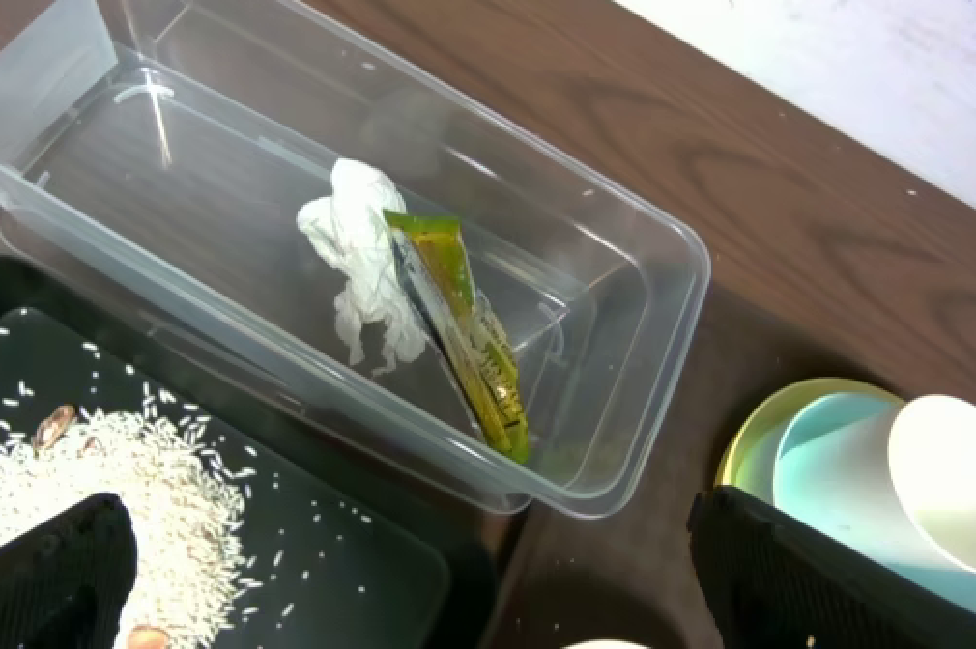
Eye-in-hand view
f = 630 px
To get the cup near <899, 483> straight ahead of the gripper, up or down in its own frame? down
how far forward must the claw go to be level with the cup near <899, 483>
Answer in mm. 128
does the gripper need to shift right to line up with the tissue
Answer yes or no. no
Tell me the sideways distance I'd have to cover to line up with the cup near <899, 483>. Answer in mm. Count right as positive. 204
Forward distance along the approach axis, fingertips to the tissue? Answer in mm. 222
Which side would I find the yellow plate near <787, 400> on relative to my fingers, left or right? right
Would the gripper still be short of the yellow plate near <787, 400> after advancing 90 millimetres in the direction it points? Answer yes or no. yes
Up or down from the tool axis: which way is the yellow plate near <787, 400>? down
